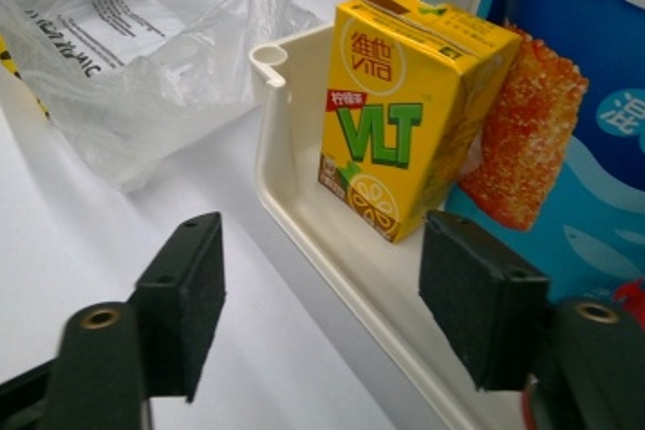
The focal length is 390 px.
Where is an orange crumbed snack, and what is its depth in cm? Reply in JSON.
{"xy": [521, 140], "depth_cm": 16.3}
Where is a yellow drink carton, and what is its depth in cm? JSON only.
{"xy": [400, 112], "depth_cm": 16.7}
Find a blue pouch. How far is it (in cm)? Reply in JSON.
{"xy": [622, 132], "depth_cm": 13.2}
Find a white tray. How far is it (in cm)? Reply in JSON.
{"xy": [333, 241], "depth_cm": 21.9}
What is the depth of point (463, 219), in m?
0.095
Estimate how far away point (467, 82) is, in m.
0.140
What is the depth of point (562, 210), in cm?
15.8
